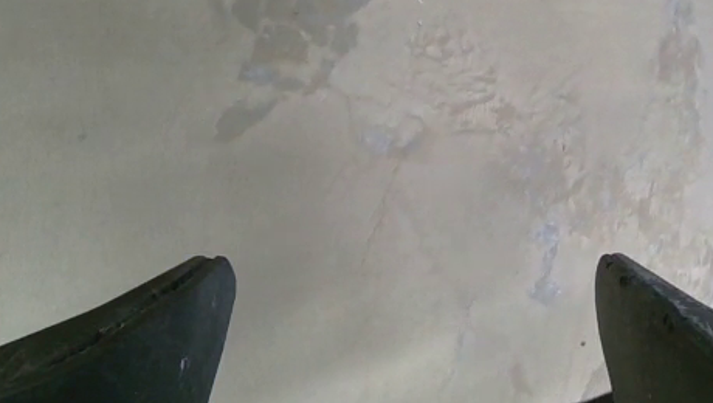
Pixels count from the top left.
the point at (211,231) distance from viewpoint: 29.4 cm
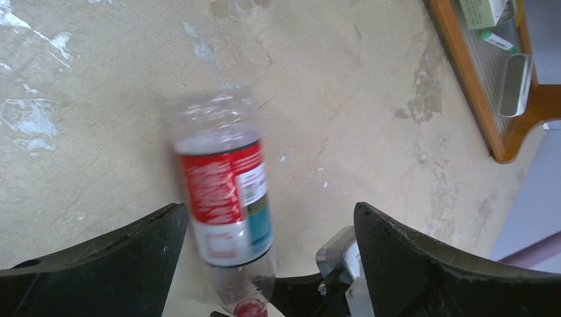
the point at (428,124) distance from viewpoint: 42.8 cm
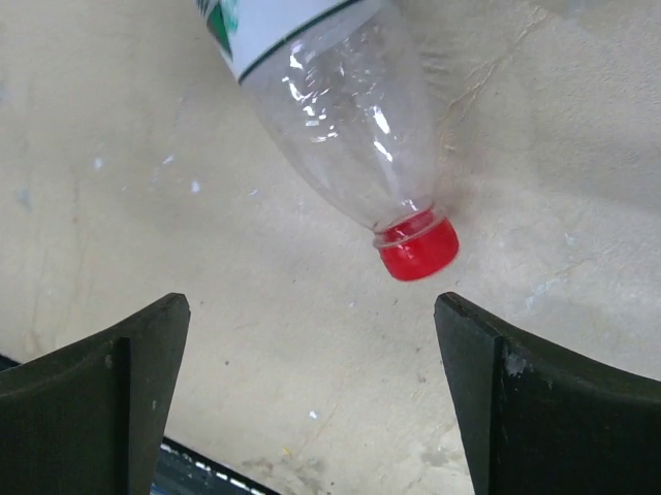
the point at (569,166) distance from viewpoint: 18.5 cm
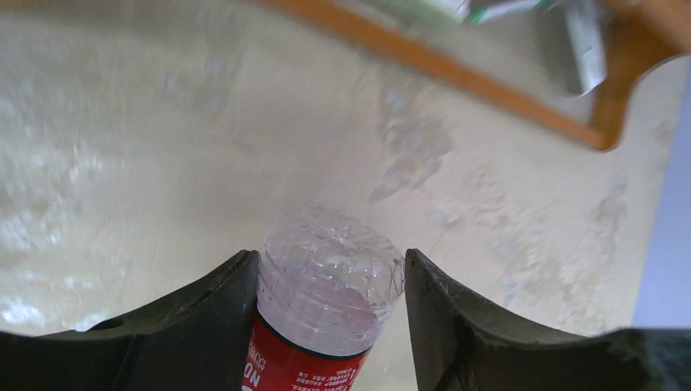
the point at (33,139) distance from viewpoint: 21.3 cm
